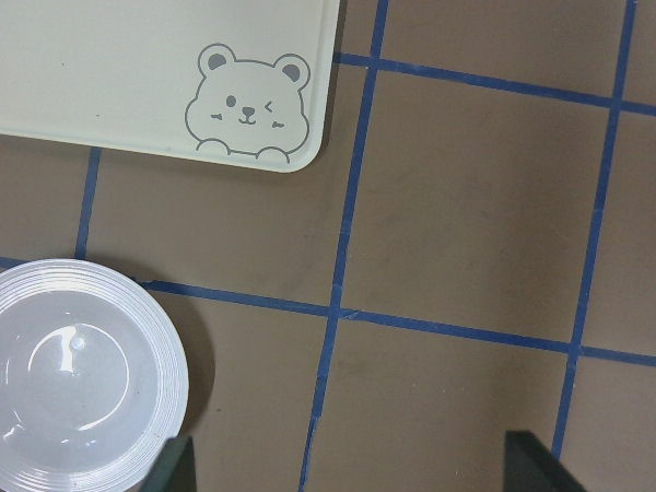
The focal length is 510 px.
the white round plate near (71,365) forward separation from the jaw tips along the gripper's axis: 31 cm.
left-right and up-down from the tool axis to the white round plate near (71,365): 24 cm left; 7 cm down.
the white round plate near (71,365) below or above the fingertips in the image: Above.
